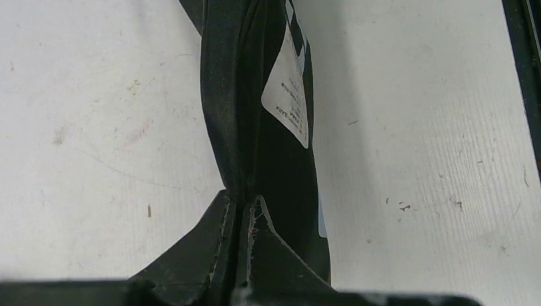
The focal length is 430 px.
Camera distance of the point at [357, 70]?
About 39 cm.
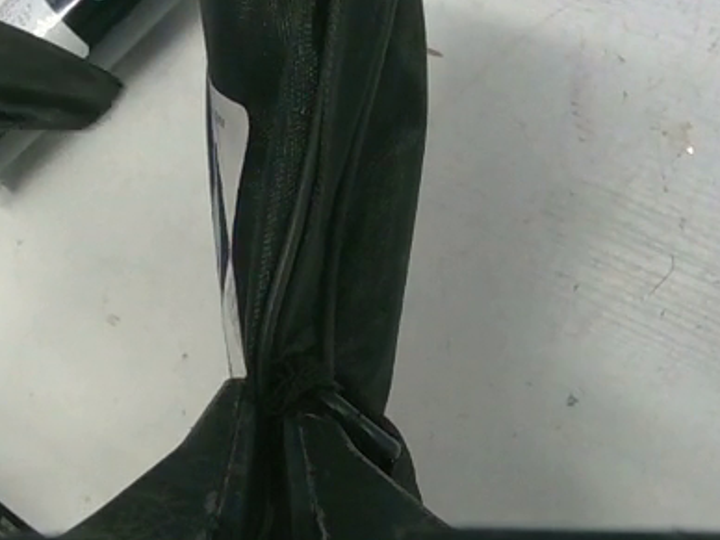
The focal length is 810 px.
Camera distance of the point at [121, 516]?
About 8 cm.
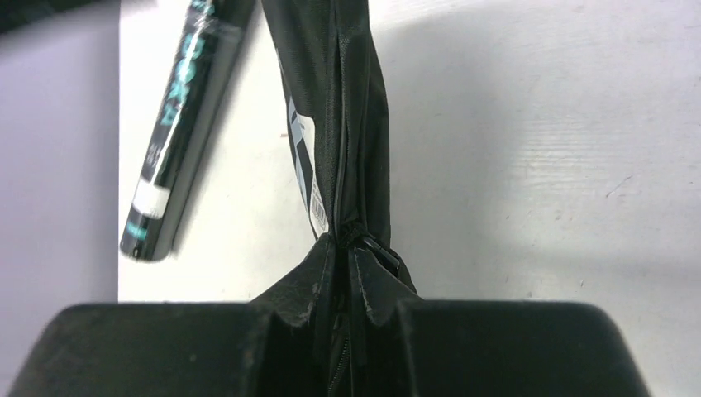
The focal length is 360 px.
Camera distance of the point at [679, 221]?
About 24 cm.
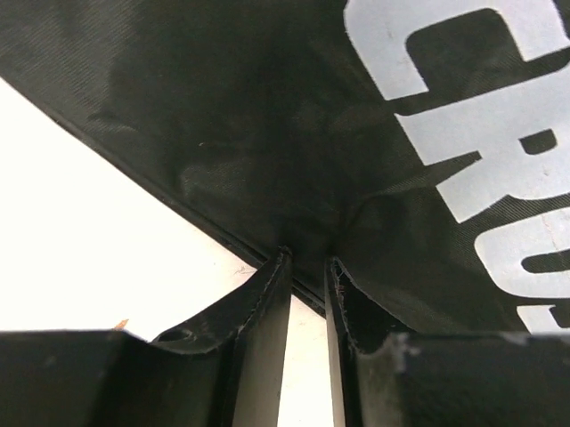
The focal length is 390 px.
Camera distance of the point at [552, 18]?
About 11 cm.
